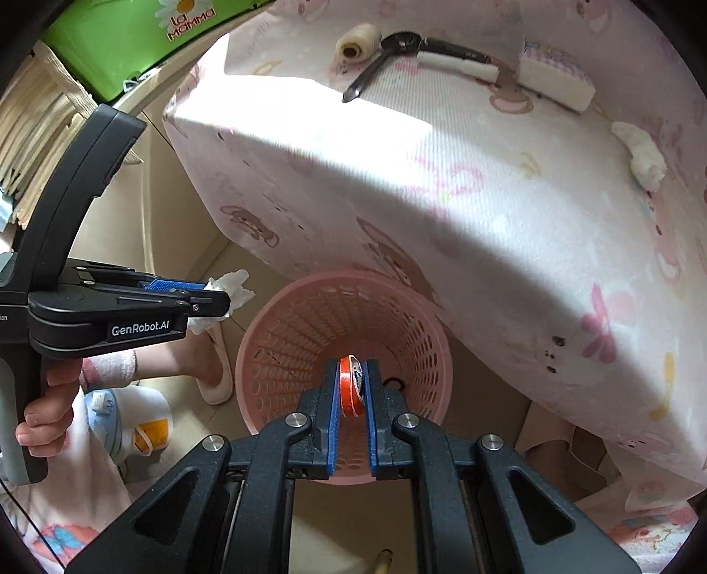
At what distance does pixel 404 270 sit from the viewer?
0.492 ft

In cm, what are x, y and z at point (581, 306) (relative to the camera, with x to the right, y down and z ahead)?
(7.8, 0.3, 6.9)

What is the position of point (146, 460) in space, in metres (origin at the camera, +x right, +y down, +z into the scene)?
(-0.569, 0.448, 0.478)

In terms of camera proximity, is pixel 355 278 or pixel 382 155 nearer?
pixel 382 155

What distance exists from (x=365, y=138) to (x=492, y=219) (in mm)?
63

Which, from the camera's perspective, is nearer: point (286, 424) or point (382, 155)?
point (286, 424)

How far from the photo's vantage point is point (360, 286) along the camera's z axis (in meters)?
0.33

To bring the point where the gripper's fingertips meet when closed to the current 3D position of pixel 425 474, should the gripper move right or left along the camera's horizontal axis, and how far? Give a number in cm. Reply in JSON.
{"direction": "right", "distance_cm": 1.7}

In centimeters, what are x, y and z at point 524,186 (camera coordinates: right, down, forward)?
(6.8, -4.4, 8.6)

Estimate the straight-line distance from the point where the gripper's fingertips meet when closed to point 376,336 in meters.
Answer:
0.36

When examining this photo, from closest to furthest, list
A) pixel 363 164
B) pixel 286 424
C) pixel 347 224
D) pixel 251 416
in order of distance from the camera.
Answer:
pixel 286 424, pixel 363 164, pixel 347 224, pixel 251 416

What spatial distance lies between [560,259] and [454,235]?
0.04 m

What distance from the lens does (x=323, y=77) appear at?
0.429 ft

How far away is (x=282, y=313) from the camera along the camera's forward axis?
0.34 meters

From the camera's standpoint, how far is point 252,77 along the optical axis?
5.89 inches

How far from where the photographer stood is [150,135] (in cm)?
29.2

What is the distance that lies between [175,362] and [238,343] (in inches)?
6.55

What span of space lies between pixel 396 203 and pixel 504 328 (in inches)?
2.81

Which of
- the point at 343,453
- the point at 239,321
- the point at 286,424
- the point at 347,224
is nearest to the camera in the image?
the point at 286,424

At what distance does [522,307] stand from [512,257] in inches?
0.79

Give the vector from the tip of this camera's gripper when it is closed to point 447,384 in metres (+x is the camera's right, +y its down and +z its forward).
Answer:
(0.097, 0.054, 0.132)

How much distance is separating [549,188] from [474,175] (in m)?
0.04

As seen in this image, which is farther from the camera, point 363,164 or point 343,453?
point 343,453

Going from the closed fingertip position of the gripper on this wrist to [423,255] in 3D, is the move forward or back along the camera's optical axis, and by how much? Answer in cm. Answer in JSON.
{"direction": "back", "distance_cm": 2.1}

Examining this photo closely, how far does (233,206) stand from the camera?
0.996 feet

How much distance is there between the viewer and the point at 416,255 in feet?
0.37

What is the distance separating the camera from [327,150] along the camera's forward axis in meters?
0.10
